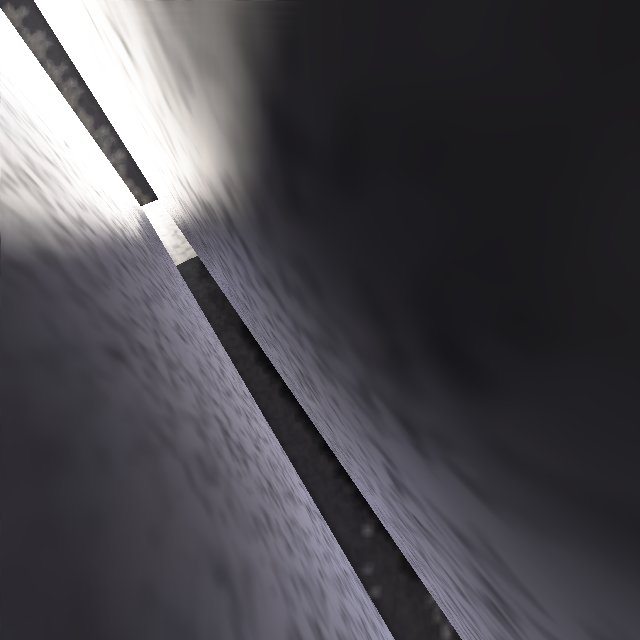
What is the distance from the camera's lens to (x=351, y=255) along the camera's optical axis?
0.125 m

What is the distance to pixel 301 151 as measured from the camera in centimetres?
11.3

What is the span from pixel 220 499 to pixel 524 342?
0.394m

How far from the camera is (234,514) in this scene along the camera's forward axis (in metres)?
0.342

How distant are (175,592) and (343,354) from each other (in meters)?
0.212

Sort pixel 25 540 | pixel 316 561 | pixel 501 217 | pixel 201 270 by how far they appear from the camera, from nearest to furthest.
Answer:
pixel 501 217 < pixel 25 540 < pixel 316 561 < pixel 201 270

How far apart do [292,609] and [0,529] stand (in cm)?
37.4

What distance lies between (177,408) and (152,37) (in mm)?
406

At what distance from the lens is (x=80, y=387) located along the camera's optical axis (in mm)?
217

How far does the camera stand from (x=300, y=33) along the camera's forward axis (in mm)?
79

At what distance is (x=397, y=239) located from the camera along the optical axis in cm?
9.3

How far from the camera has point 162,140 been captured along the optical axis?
16.31 inches

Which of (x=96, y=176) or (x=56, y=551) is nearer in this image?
(x=56, y=551)

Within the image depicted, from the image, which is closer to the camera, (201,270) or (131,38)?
(131,38)

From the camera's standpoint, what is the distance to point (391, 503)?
50.1cm

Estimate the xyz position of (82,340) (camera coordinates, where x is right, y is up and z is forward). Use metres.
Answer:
(-0.247, -0.021, 0.261)

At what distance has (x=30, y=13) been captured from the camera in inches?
66.01

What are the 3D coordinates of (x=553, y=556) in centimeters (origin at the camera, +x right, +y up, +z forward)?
(11.3, -11.4, 12.1)

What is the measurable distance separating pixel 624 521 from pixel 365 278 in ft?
0.393

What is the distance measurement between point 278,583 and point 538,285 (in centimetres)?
47.0

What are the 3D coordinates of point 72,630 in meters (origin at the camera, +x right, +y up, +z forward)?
(-0.115, -0.144, 0.117)

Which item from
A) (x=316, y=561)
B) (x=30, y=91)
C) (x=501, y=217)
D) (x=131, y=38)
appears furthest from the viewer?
(x=30, y=91)

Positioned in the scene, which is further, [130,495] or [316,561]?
[316,561]
